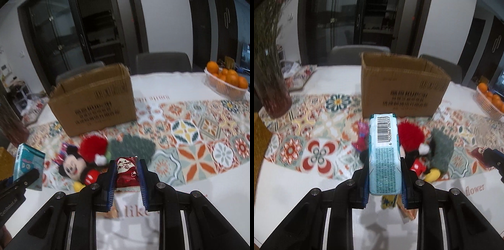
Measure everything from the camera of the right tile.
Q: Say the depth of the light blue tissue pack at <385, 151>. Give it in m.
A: The light blue tissue pack at <385, 151> appears at a camera distance of 0.093 m.
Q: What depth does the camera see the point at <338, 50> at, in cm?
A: The point at <338, 50> appears at a camera distance of 56.9 cm.
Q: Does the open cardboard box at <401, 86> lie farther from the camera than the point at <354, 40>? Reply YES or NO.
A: NO
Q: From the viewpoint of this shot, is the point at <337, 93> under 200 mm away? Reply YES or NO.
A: NO
